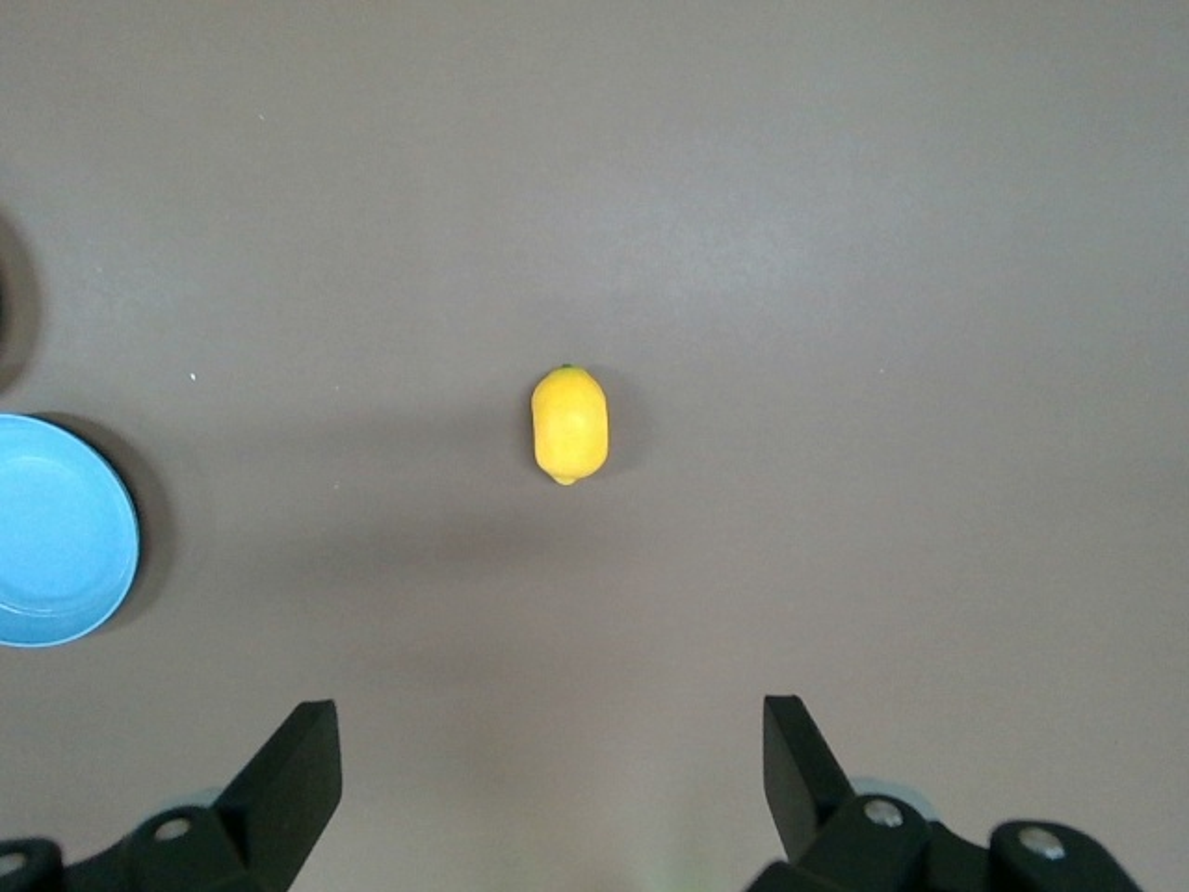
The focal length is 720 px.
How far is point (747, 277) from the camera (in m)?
0.564
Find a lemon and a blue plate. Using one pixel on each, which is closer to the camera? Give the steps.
Lemon: at (567, 398), depth: about 53.5 cm
Blue plate: at (67, 515), depth: about 59.5 cm
Depths: 53.5 < 59.5
Closer to the camera: lemon
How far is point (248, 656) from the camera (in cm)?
63.0
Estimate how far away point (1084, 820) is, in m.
0.655
